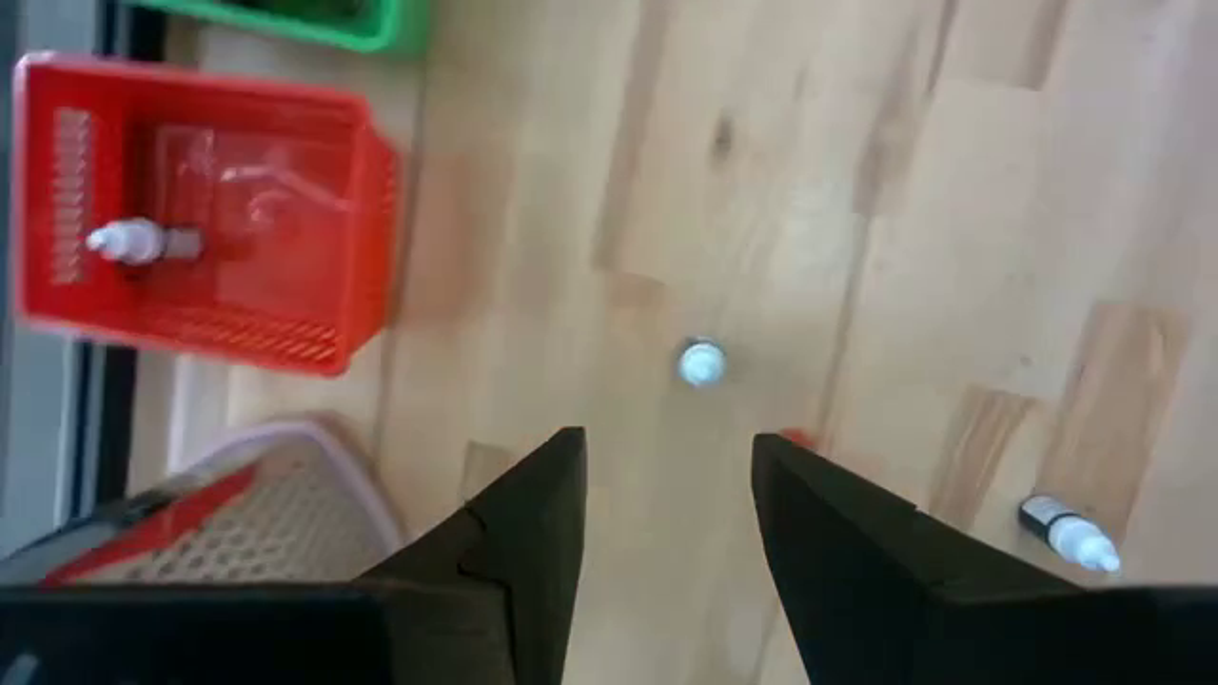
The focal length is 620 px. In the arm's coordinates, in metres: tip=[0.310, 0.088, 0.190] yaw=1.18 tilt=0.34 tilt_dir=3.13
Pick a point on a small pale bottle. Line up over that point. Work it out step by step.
Small pale bottle: pixel (701, 362)
Spot straight below the gripper: (687, 383)
Offset right in the picture ≈ 0.006 m
Offset up in the picture ≈ 0.009 m
Picture right, in the arm's axes = (cos(yaw), sin(yaw)) = (cos(1.18), sin(1.18)) = (0.381, 0.925)
Picture up, in the arm's axes = (-sin(yaw), cos(yaw)) = (-0.925, 0.381)
Move = offset right × picture right + offset up × picture up = 0.006 × (0.381, 0.925) + 0.009 × (-0.925, 0.381) = (-0.006, 0.009) m
Target = tip + move = (0.310, 0.088) + (-0.006, 0.009) = (0.304, 0.097) m
Distance to move = √((-0.006)² + 0.009²) = 0.011 m
Already lined up (within 0.02 m)? 0.011 < 0.02, so yes
